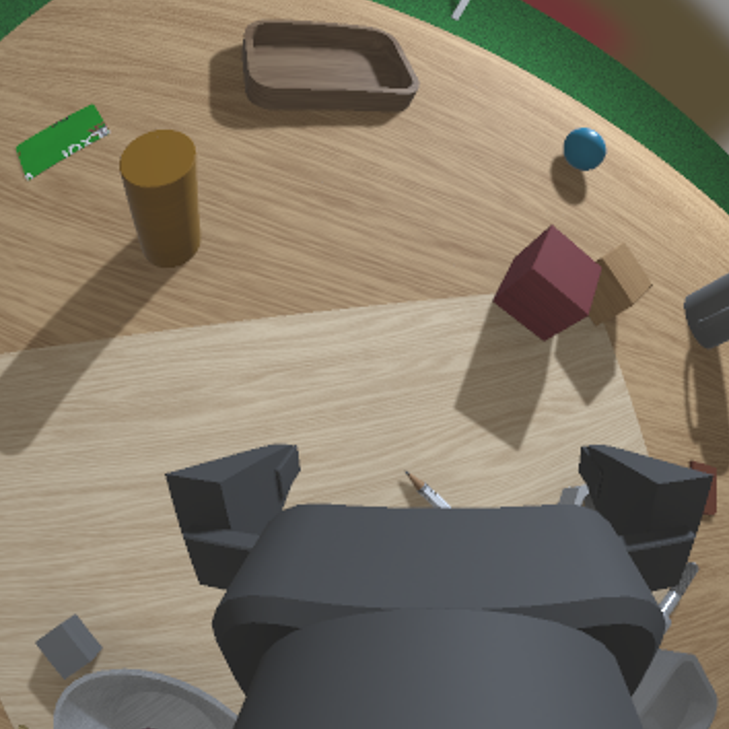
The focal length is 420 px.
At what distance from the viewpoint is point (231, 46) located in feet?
1.174

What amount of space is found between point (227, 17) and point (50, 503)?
0.519m

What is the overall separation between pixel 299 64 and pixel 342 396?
35.1cm

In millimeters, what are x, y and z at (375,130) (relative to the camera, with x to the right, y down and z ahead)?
(4, -227, 371)

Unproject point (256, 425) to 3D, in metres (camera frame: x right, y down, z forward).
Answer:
(-0.070, 0.039, 0.265)

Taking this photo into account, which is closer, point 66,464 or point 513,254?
point 66,464

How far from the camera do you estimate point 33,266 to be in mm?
246

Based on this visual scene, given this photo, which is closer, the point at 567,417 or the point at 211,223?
the point at 211,223

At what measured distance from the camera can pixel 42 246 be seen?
252mm

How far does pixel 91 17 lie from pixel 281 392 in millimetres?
520

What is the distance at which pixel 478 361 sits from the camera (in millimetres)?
323

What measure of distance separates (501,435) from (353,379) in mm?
121

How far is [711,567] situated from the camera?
0.328 m

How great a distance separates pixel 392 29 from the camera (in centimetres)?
44.4

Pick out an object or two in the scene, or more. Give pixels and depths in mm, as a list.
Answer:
- bowl (165, 709): 187 mm
- cube (548, 285): 292 mm
- block (79, 637): 178 mm
- cylinder (163, 196): 207 mm
- bolt (676, 592): 283 mm
- tray (326, 62): 381 mm

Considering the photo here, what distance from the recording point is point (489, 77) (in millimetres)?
467

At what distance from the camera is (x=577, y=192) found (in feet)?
1.432

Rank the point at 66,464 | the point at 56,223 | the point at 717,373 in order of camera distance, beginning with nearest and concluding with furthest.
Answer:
the point at 66,464, the point at 56,223, the point at 717,373
